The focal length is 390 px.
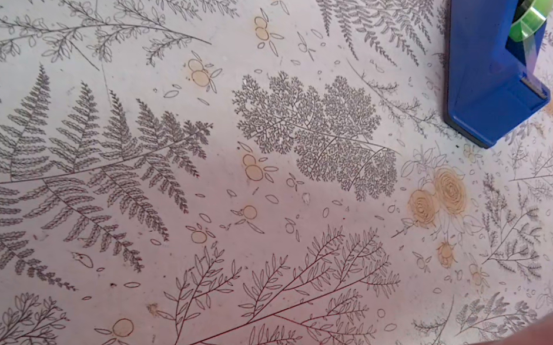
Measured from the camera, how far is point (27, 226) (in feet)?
0.601

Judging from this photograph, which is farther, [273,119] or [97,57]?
[273,119]

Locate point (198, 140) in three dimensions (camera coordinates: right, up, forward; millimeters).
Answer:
(-44, 15, 237)

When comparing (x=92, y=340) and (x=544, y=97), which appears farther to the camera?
(x=544, y=97)

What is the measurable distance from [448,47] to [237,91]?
24.7cm

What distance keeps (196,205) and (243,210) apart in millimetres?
27

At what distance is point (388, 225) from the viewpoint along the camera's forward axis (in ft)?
0.918

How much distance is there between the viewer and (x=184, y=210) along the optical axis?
0.712 ft

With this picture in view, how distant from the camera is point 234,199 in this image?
23.3 cm

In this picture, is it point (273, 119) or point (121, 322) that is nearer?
point (121, 322)

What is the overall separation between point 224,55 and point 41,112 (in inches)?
4.27

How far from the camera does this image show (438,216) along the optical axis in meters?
0.307

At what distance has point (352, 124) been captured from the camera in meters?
0.299

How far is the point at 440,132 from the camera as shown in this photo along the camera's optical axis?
347 mm

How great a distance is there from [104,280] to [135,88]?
99mm

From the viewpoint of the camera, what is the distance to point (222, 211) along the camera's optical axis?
8.91 inches

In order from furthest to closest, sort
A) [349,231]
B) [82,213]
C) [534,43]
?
1. [534,43]
2. [349,231]
3. [82,213]

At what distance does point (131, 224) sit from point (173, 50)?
0.335ft

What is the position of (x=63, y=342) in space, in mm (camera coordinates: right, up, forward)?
(-92, -69, 170)

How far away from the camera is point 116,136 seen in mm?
217

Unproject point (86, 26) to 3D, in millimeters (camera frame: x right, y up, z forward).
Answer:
(-98, 68, 233)

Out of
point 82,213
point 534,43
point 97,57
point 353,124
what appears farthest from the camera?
point 534,43

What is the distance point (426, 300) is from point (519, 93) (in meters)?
0.175
